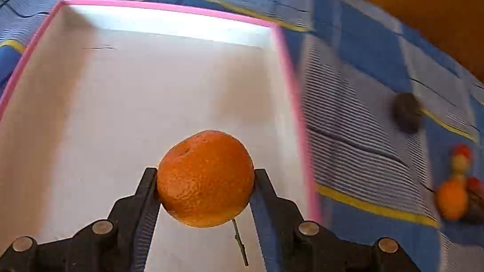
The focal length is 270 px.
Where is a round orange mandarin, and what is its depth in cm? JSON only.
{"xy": [206, 178], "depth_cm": 9.9}
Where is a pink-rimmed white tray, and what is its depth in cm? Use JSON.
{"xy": [2, 105], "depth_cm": 13.3}
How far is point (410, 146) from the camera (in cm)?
21.2
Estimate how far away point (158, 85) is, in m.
0.194
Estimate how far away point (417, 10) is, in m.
0.369
